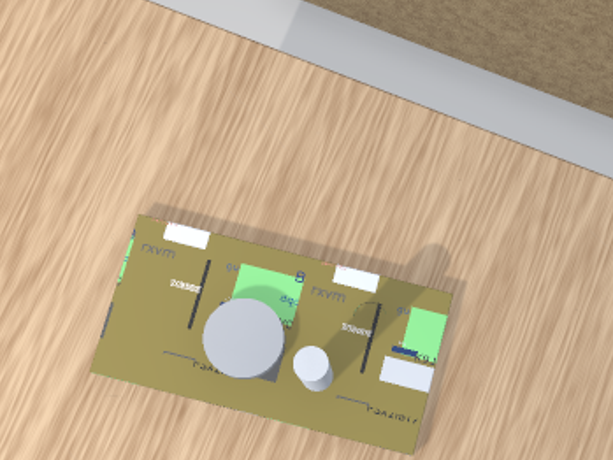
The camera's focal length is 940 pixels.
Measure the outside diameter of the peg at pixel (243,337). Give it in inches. 2
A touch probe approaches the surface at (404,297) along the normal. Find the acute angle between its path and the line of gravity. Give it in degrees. 0
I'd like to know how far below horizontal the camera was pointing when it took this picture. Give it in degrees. 75
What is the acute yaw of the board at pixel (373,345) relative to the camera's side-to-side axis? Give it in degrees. 15
